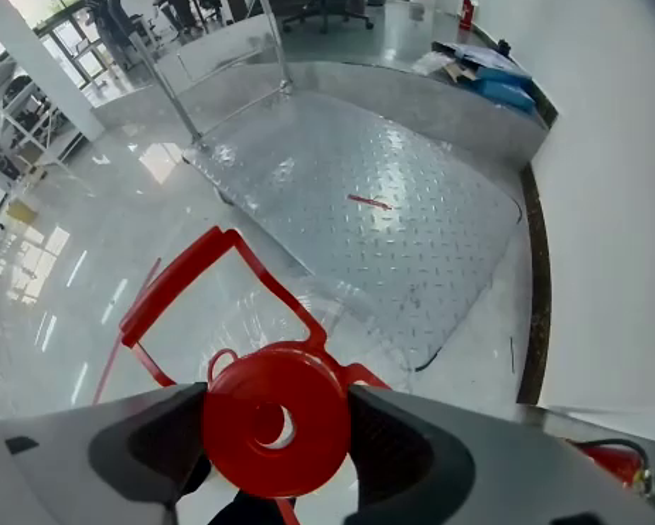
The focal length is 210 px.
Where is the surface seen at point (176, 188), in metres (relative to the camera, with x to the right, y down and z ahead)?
(-0.724, -0.385, 0.869)

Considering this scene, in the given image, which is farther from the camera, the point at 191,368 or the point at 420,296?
the point at 191,368

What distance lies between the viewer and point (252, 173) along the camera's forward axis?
2.053 ft

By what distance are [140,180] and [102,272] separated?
0.597 meters

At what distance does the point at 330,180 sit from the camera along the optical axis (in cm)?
60.5

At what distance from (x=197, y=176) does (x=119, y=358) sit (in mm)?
897

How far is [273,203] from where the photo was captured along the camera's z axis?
0.577m

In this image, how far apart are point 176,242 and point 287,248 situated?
21.89 inches

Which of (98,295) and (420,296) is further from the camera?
(98,295)

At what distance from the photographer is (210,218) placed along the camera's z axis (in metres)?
0.778

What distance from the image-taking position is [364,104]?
95.0cm

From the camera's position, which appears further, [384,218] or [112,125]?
[112,125]

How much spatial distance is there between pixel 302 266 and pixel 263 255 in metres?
0.238

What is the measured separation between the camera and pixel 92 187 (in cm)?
96.5

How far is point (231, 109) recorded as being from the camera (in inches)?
43.69

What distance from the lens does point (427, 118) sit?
91.5 centimetres

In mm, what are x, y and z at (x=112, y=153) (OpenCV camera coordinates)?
(-1690, -973, 1129)
